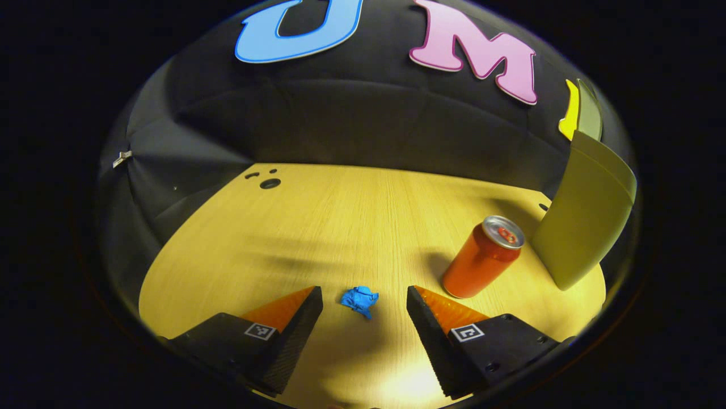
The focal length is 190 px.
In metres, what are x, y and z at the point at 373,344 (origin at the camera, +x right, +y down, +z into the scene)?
(0.010, 0.155, 0.137)

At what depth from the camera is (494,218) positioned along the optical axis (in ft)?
0.524

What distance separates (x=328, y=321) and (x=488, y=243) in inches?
7.35

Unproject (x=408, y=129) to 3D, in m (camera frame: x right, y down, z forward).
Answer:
(0.104, -0.211, 0.372)

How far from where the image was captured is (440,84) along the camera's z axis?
0.268 meters

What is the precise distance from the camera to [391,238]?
0.905 ft

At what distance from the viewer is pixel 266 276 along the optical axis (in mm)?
195

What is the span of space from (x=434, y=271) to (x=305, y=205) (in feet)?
0.839

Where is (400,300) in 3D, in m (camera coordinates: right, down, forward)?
(0.043, 0.119, 0.186)

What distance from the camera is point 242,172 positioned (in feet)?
1.467

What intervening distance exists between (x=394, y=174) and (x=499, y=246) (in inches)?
14.65

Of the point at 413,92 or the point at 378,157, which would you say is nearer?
the point at 413,92

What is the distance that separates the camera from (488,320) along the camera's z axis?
67 millimetres

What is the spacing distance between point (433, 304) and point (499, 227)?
11.5 cm

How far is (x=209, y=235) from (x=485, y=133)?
2.125 ft

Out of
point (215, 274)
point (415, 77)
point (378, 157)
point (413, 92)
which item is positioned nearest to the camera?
point (215, 274)

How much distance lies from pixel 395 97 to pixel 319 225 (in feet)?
1.075

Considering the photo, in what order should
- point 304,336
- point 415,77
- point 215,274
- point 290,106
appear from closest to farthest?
point 304,336, point 215,274, point 415,77, point 290,106

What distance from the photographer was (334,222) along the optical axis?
0.299 metres

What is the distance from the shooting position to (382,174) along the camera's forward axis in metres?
0.465

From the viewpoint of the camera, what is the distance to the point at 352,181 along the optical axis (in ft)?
1.385

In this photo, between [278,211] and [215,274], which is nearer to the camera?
[215,274]

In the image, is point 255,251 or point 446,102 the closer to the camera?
point 255,251
